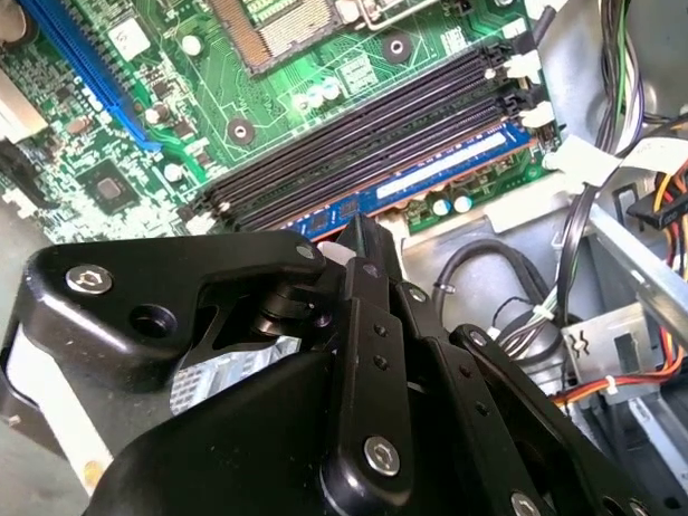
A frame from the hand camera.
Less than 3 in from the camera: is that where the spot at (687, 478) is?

no

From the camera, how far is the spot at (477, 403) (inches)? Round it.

3 in.

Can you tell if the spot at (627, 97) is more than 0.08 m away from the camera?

yes

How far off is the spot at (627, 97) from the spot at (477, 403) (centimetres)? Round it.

It comes to 16 cm.

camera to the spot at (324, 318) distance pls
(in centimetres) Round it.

The depth is 11 cm.

